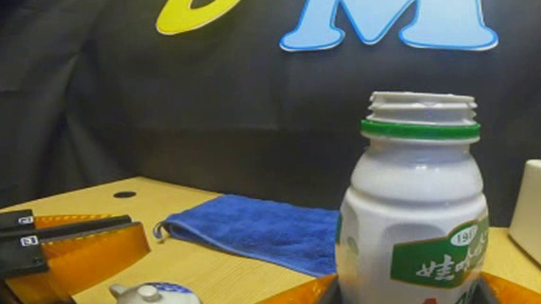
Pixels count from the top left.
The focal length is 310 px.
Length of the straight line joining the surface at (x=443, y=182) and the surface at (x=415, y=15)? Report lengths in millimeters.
505
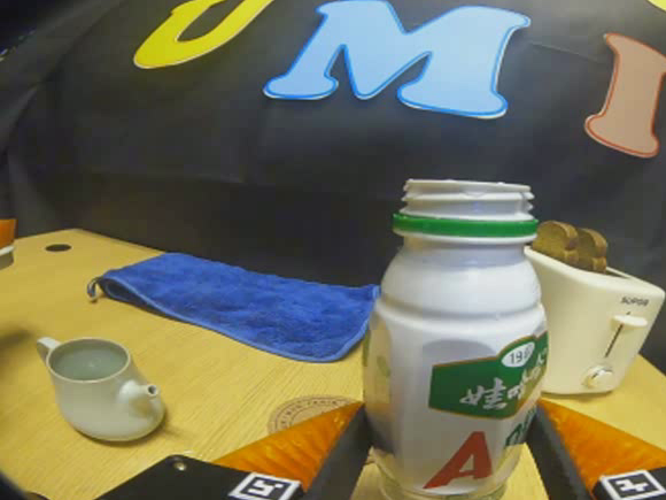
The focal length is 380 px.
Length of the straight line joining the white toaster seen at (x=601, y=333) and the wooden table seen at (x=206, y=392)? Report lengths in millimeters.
369
